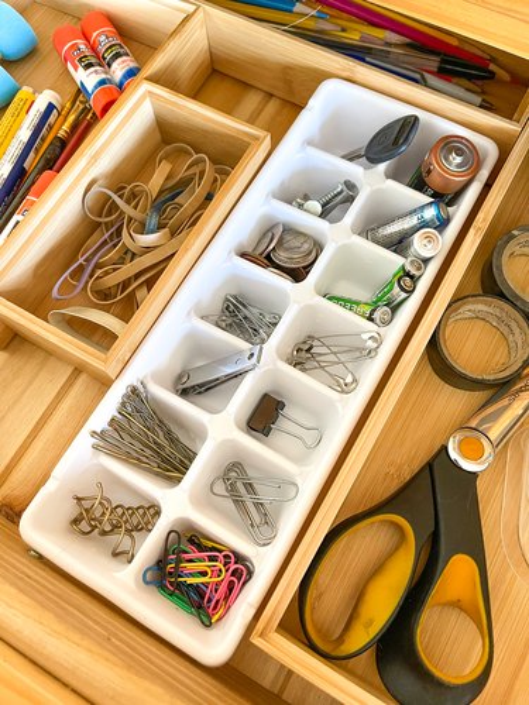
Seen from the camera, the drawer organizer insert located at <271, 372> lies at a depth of 437 millimeters.
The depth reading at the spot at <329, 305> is 443 millimeters.
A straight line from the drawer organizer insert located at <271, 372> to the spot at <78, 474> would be 96 millimeters long.
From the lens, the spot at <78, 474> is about 423 millimeters away.
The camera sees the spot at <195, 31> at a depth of 481 millimeters.
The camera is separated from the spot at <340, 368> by 457 millimeters.
